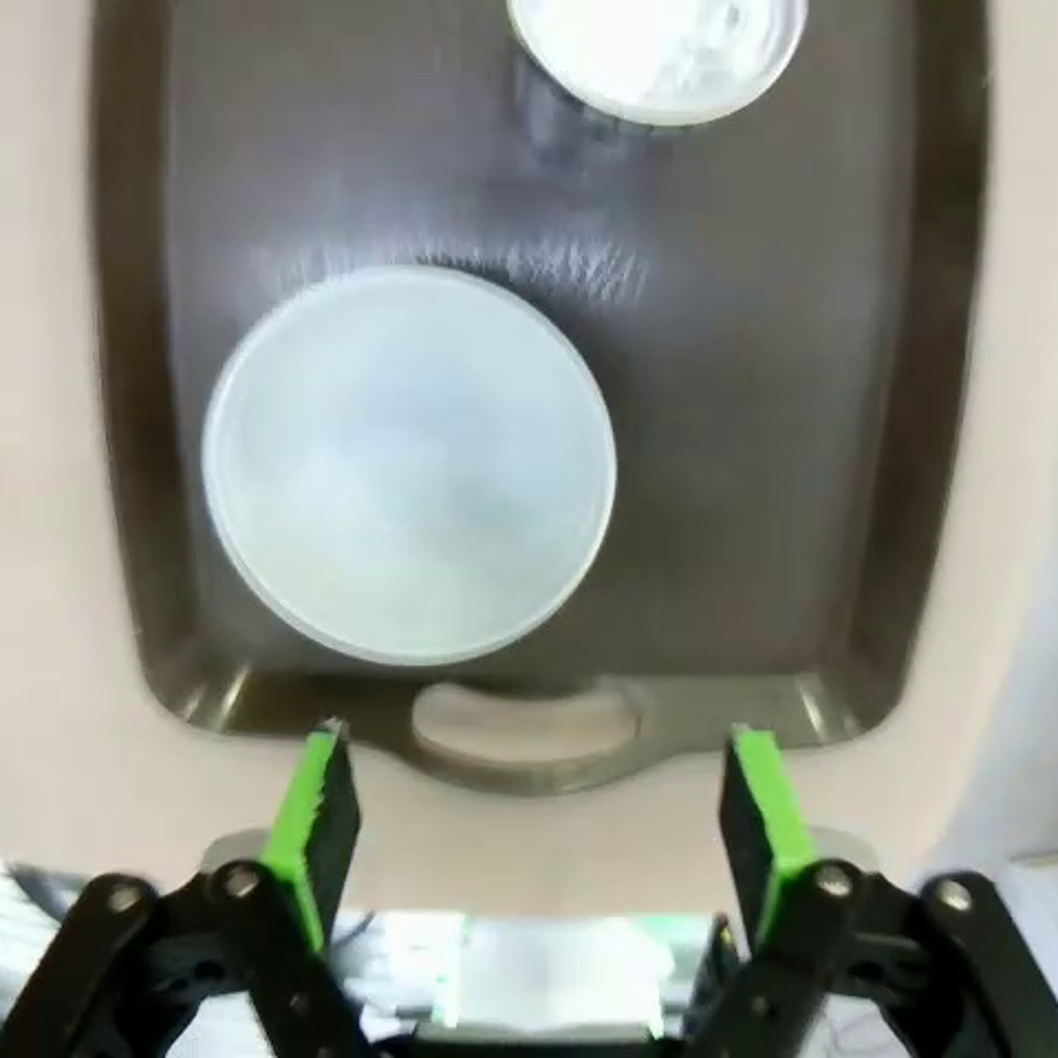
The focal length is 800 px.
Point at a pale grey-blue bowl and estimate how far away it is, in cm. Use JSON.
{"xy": [408, 466], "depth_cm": 26.7}
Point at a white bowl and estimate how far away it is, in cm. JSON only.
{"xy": [655, 45], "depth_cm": 21.3}
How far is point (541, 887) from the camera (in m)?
0.351
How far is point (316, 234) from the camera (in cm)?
23.9
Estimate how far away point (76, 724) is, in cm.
31.7
